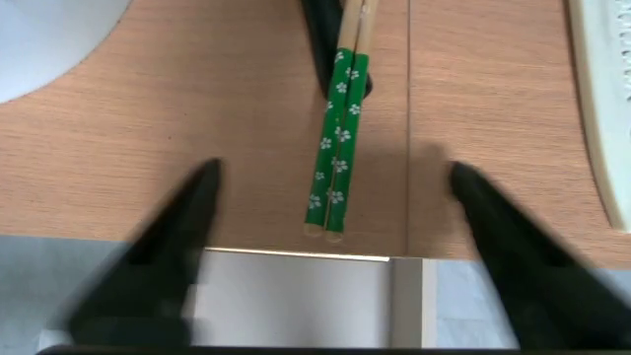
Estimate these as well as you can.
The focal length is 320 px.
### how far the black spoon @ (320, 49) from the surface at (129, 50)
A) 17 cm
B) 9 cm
B

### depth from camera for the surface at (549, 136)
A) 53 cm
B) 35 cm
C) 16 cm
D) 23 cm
C

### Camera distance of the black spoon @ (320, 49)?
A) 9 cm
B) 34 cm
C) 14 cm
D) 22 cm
C

